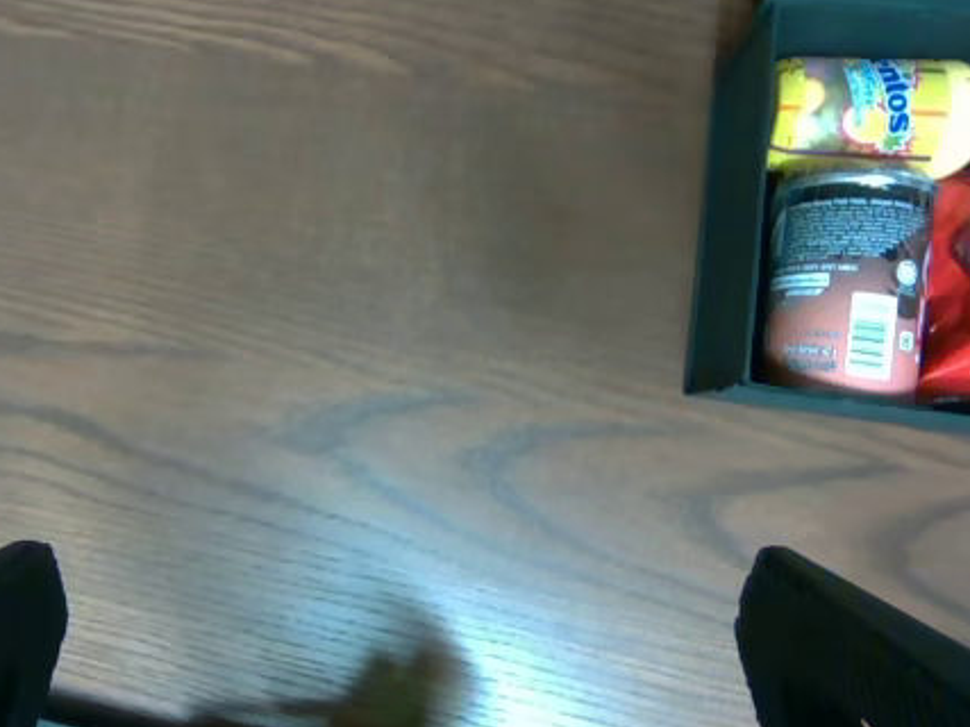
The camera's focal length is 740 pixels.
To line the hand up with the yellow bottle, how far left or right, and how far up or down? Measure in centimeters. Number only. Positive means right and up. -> (+22.5, +1.1)
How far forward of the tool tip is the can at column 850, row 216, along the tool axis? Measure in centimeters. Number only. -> 24.9
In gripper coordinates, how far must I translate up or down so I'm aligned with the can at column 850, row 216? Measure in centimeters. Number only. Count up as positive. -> -3.1
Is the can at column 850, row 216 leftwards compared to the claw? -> No
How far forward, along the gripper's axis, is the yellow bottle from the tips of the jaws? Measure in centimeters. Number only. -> 28.4
